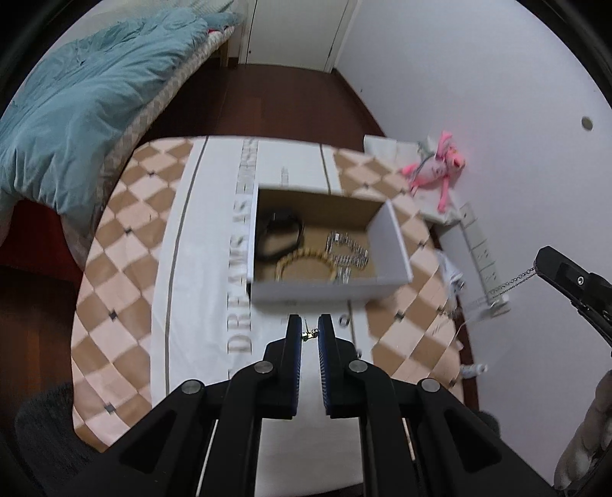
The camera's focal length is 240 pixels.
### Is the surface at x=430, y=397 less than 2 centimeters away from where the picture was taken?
No

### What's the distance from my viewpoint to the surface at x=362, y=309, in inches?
11.7 inches

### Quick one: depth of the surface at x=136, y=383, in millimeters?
187 millimeters

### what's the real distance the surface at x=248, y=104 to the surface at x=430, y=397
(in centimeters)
161.4 centimeters

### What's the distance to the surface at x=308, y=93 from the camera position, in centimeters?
147.2 centimeters

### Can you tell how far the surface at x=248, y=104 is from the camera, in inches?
48.2 inches

